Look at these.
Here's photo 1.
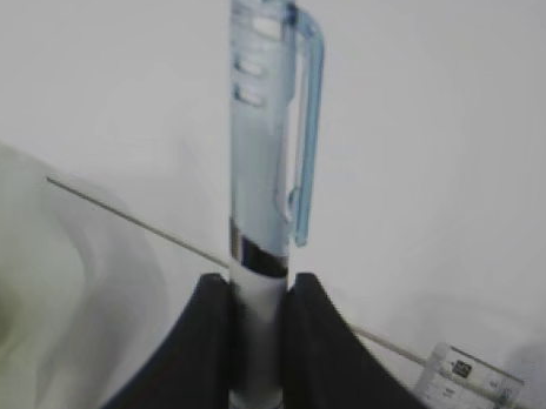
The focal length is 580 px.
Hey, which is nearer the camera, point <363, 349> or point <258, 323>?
Point <363, 349>
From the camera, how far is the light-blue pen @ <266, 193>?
~102 millimetres
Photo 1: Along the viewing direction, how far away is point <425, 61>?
~507 millimetres
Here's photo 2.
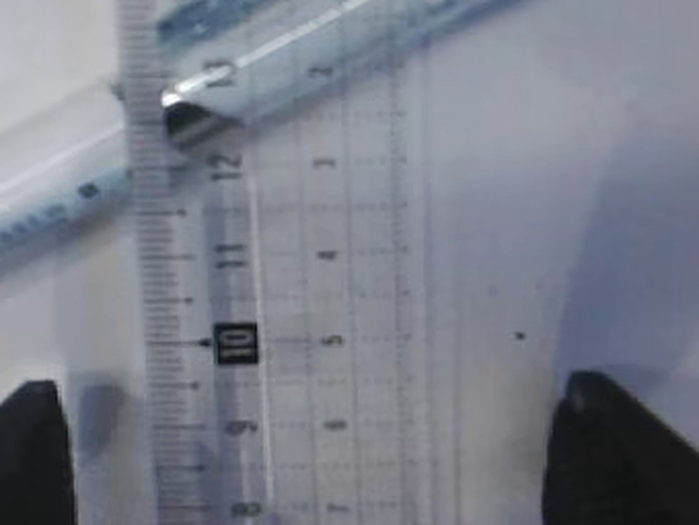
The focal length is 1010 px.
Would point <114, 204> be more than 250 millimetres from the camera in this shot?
No
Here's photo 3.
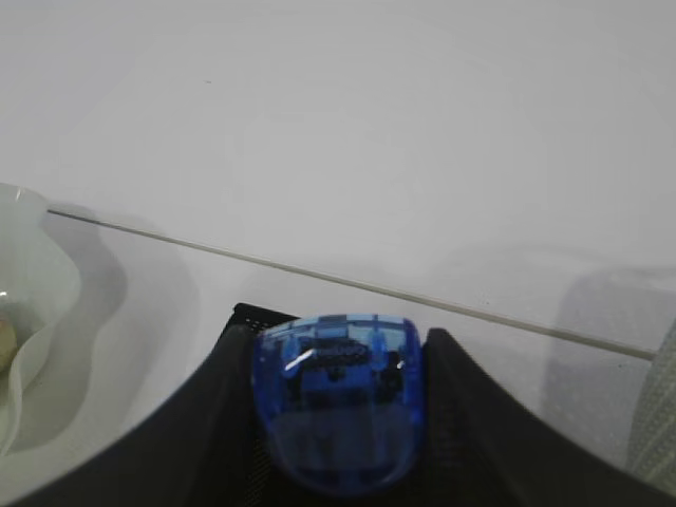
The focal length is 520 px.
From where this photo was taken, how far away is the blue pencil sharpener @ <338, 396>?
~105 millimetres
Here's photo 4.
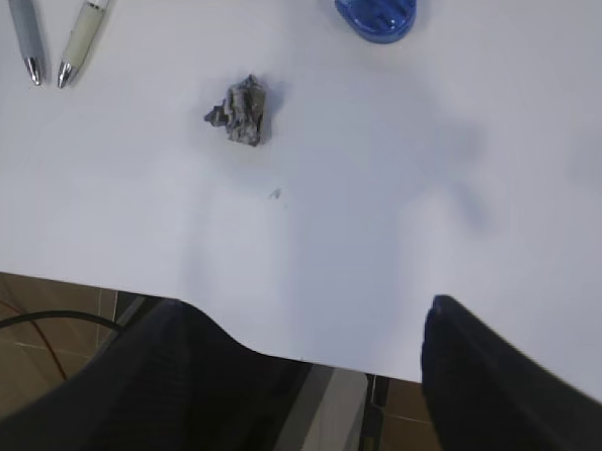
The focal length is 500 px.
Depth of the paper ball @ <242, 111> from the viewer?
~272 millimetres
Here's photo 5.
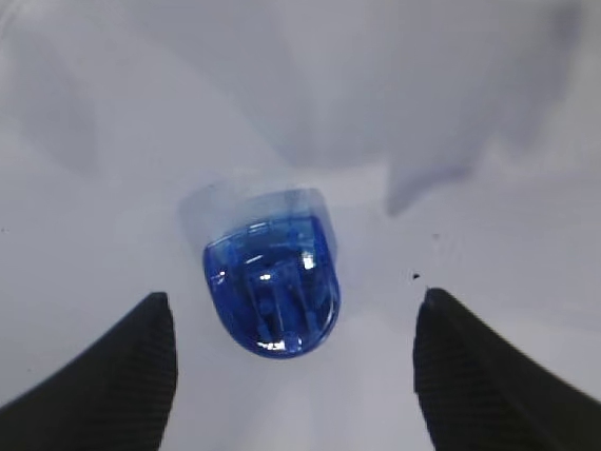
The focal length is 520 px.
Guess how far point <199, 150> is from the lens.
~150 millimetres
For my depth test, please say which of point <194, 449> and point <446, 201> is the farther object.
Point <194, 449>
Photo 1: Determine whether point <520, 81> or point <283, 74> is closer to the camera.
Point <283, 74>
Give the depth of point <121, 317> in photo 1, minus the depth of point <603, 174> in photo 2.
211 millimetres
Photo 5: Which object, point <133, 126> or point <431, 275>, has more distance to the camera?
Point <431, 275>
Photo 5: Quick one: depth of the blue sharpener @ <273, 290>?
~151 millimetres
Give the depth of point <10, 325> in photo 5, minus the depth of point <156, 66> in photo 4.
-134 millimetres
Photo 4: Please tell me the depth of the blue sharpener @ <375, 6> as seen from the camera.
~258 millimetres
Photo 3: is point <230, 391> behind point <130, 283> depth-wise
No
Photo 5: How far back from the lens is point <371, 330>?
~176 millimetres
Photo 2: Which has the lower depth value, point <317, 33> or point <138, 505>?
Point <317, 33>
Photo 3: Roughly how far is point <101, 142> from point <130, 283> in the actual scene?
~148 millimetres
